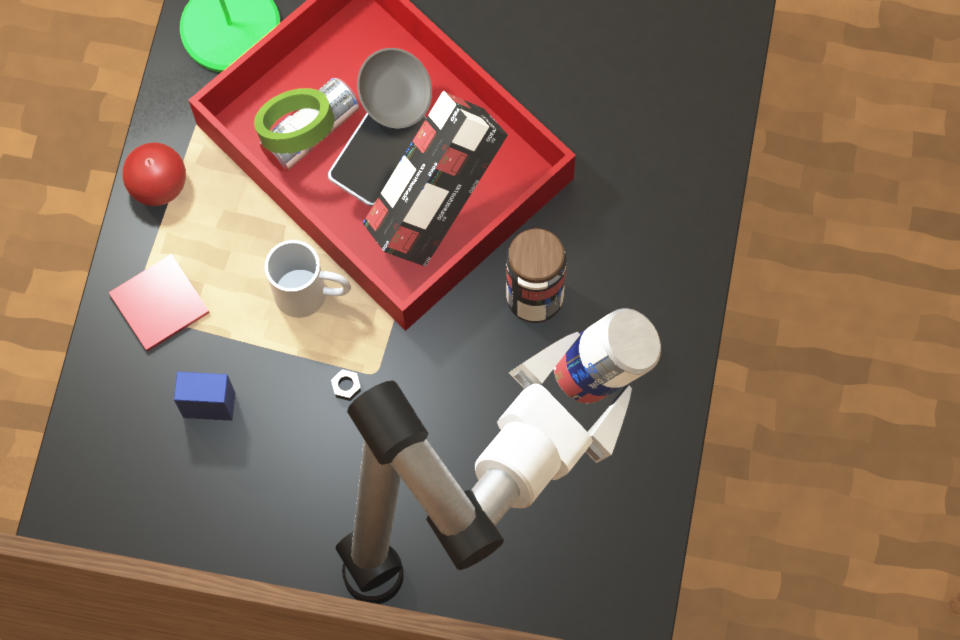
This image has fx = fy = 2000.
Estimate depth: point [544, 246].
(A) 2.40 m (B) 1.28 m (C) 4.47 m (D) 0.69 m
A
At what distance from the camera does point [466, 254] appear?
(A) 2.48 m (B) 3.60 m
A
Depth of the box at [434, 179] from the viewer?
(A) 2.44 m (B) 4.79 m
A
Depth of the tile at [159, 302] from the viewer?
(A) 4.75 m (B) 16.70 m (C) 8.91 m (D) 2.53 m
D
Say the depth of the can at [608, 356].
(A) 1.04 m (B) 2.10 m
B
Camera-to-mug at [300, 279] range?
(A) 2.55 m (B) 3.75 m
A
